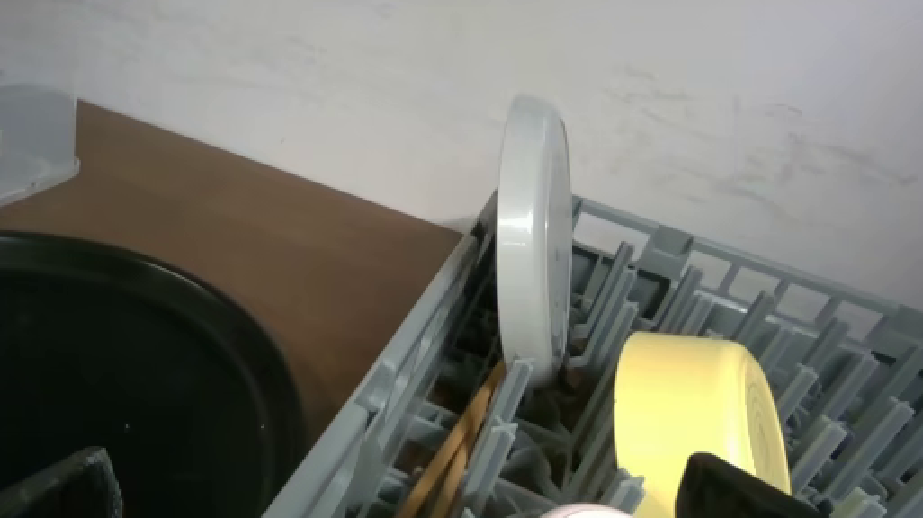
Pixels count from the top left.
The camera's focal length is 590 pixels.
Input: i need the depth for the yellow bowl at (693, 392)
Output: 0.256 meters
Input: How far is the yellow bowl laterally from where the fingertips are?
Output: 0.131 meters right
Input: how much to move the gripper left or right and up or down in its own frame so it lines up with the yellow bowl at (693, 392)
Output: 0.131 meters right; 0.086 meters down
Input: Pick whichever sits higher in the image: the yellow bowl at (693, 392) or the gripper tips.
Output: the yellow bowl at (693, 392)
